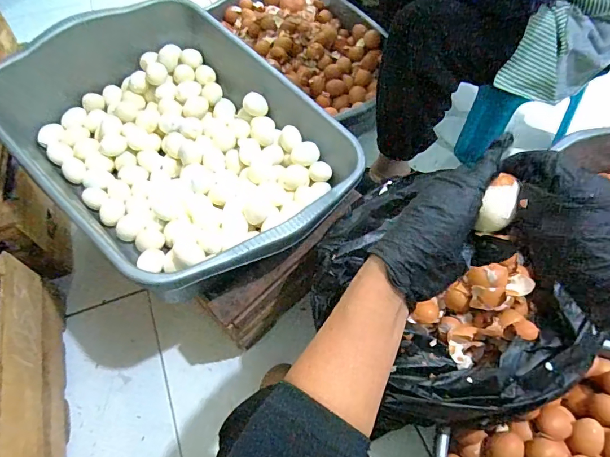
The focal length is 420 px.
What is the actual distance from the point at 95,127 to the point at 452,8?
67.9 cm

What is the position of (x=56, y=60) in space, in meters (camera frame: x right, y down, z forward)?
(-0.465, -0.314, 0.766)

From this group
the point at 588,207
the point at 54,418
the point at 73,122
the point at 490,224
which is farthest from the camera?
the point at 73,122

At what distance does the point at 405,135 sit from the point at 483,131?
0.306 m

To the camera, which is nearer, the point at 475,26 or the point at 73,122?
the point at 475,26

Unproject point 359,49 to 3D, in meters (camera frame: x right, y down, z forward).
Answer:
(0.143, -0.472, 1.098)

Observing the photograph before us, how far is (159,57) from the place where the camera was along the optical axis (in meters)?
0.842

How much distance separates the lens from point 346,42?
3.614ft

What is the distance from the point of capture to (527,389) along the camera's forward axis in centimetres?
47.9

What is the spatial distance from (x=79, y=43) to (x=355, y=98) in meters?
0.617

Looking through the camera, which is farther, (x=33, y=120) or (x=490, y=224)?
(x=33, y=120)

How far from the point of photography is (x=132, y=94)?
2.774ft

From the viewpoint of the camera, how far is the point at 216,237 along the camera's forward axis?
0.672 meters

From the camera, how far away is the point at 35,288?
2.482 feet

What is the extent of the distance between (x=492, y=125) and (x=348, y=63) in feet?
1.286

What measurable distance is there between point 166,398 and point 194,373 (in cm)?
6.4

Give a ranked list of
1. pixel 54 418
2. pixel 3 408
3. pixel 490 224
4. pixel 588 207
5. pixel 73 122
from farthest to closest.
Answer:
pixel 73 122, pixel 54 418, pixel 3 408, pixel 490 224, pixel 588 207

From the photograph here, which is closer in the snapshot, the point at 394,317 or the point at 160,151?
the point at 394,317

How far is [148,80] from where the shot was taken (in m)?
0.826

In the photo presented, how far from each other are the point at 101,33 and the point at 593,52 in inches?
34.63

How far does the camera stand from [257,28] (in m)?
1.111

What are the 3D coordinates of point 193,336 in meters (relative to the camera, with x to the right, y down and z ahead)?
(-0.215, 0.209, 0.800)

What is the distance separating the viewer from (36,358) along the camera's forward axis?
69.9 centimetres
